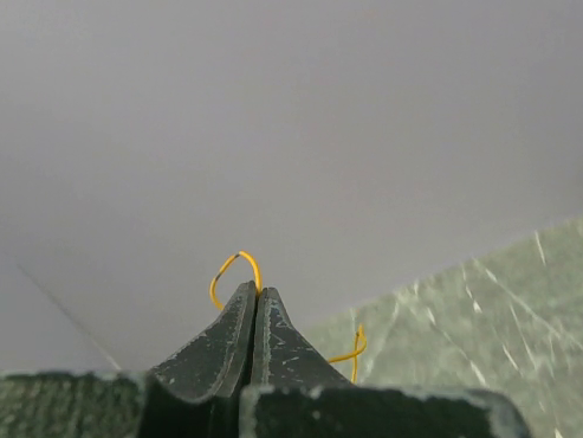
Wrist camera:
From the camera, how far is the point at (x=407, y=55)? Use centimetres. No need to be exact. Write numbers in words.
fifty-four centimetres

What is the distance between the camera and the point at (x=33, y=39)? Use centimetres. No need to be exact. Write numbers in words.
fifty centimetres

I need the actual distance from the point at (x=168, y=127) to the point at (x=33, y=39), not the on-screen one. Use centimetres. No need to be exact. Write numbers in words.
seventeen centimetres

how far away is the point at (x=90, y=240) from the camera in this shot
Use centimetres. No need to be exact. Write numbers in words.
sixty-three centimetres

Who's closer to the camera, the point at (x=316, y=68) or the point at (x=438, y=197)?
the point at (x=316, y=68)

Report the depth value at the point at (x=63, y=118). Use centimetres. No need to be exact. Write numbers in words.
fifty-five centimetres

